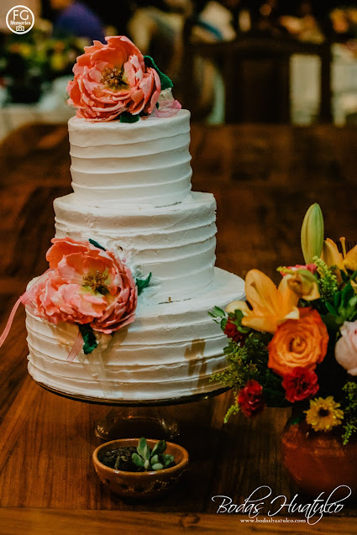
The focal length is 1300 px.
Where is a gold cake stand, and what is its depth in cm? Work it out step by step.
Pixel: (136, 415)
Opposite edges: (35, 381), (225, 391)
Apparent size = √((225 - 35)² + (391 - 381)²) = 190 px
True size ≈ 25.1 cm
Distance = focal length × true size / apparent size = 1300 × 25.1 / 190 = 171.7 cm
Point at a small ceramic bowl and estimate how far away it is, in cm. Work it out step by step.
Pixel: (139, 478)
Opposite edges: (96, 471), (182, 471)
Apparent size = 182 - 96 = 86 px
True size ≈ 10.0 cm
Distance = focal length × true size / apparent size = 1300 × 10.0 / 86 = 151.2 cm
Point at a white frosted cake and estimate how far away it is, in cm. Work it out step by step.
Pixel: (148, 243)
Opposite edges: (140, 120), (140, 400)
Apparent size = 400 - 120 = 280 px
True size ≈ 35.7 cm
Distance = focal length × true size / apparent size = 1300 × 35.7 / 280 = 165.8 cm
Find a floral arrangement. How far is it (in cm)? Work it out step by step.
Pixel: (118, 83)
Opposite edges: (74, 74), (180, 104)
Apparent size = √((180 - 74)² + (104 - 74)²) = 110 px
True size ≈ 13.9 cm
Distance = focal length × true size / apparent size = 1300 × 13.9 / 110 = 164.3 cm
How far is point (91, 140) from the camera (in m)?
1.66
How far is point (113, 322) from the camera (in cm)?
157.8
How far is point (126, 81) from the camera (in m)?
1.64
